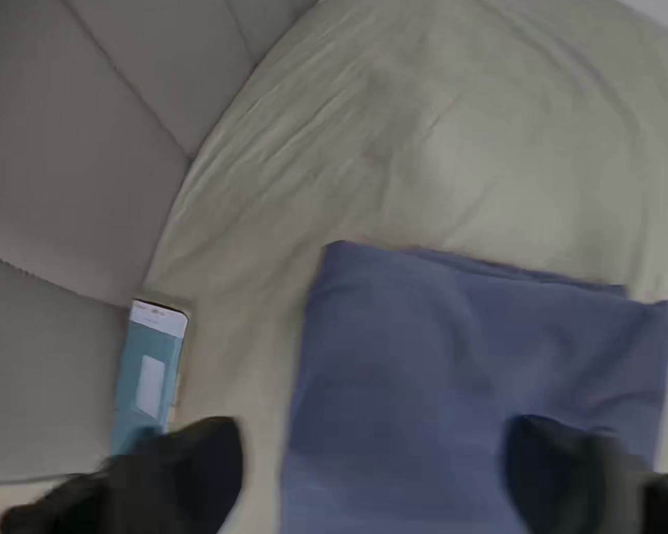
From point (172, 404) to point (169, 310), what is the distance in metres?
0.068

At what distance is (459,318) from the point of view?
0.158m

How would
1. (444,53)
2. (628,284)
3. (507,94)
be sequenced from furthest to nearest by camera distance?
(444,53) → (507,94) → (628,284)

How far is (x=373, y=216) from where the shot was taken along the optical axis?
202 millimetres

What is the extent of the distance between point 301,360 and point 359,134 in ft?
0.608

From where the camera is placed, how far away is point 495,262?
0.172 m

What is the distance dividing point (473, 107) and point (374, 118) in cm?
9.2

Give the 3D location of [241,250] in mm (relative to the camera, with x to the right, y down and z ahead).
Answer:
(-69, -13, 214)

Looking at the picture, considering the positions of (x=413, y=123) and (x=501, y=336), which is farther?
(x=413, y=123)

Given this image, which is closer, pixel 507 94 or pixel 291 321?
pixel 291 321

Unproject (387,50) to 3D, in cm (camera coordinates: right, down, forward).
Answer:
(5.2, -25.4, 27.9)

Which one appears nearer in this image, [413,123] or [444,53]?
[413,123]

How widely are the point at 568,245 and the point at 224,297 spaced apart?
0.826 feet

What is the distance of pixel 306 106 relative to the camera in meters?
0.264

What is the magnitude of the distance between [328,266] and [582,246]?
18.5cm

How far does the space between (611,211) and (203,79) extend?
40.6 centimetres

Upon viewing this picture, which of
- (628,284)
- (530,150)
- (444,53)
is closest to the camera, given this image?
(628,284)

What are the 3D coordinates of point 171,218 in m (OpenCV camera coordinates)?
(-0.151, -0.046, 0.247)

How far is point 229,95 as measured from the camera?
0.300 metres

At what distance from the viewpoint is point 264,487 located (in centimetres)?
15.0

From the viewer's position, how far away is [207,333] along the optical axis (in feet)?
0.639

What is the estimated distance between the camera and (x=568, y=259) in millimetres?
160

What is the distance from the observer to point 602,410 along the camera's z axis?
0.113 m
